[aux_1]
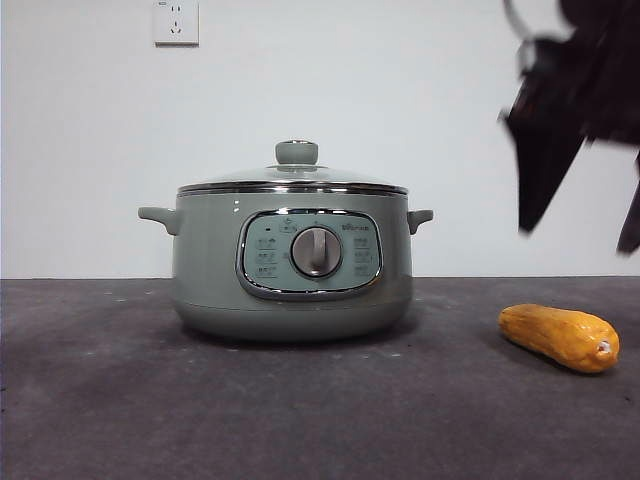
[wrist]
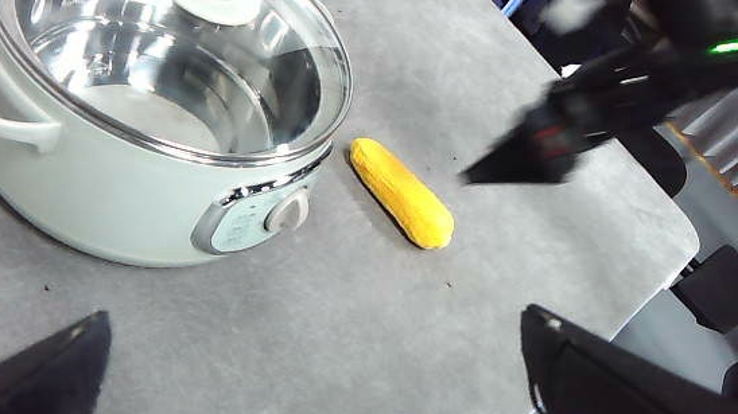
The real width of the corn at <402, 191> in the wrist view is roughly four centimetres.
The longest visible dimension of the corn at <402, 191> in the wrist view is fourteen centimetres.
